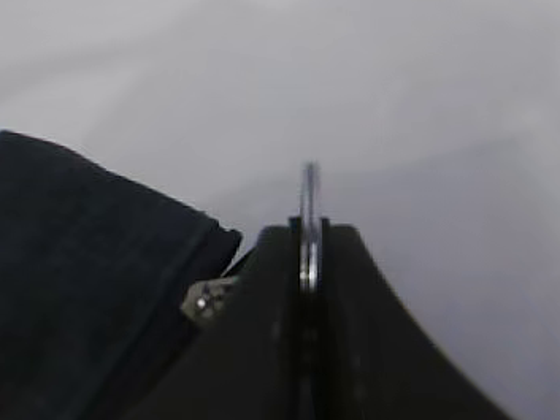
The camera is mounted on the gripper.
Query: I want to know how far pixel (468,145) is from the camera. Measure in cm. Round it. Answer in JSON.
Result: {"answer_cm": 35}
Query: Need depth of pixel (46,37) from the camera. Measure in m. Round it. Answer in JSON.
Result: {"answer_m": 0.37}
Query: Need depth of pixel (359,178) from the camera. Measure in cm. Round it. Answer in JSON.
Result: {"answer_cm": 34}
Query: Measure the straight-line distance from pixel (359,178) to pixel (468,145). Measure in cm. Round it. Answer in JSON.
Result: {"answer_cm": 5}
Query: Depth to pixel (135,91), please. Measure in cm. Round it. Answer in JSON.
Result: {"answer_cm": 36}
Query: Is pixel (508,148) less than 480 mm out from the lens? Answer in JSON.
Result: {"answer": true}
